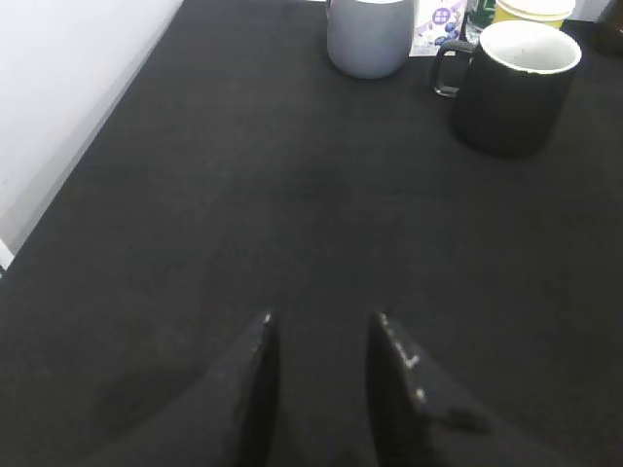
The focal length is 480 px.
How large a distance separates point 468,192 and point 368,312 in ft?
0.477

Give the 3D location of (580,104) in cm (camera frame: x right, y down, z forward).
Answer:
(26.7, -11.2, 47.9)

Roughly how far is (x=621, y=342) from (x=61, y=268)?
1.221ft

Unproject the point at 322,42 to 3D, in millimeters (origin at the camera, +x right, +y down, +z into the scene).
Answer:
(13, -203, 556)

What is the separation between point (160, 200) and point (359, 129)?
0.191 meters

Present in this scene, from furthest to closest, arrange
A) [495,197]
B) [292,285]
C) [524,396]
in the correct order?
[495,197] → [292,285] → [524,396]

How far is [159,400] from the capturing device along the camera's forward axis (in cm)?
27.5

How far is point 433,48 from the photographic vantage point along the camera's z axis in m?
0.535

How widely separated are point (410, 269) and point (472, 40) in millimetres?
348

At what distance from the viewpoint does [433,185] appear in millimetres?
398

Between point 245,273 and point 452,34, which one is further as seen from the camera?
point 452,34

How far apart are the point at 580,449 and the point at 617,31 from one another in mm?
466

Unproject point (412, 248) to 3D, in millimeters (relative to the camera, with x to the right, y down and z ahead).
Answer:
(74, 23, 351)

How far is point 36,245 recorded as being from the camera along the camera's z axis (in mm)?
349

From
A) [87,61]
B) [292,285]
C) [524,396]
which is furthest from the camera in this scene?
[87,61]

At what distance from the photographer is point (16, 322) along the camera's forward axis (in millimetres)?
308

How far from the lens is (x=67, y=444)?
0.851 feet

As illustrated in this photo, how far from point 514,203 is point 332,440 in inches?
9.21

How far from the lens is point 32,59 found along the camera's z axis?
399mm

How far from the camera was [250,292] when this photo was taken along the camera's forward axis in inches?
12.74

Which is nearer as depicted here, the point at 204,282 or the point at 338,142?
the point at 204,282

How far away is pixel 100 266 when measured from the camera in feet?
1.108

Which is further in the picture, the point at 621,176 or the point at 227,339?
the point at 621,176
